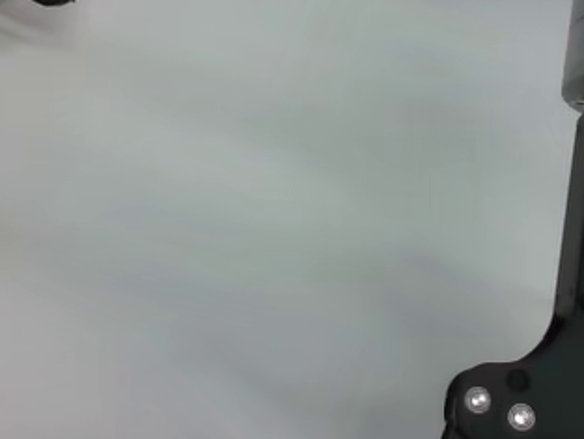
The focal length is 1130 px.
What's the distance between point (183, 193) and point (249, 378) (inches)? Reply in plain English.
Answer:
Close to 3.8 inches.
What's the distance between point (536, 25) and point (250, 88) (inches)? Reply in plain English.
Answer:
Close to 7.8 inches.
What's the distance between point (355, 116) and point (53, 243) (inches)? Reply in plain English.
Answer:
Close to 6.5 inches.
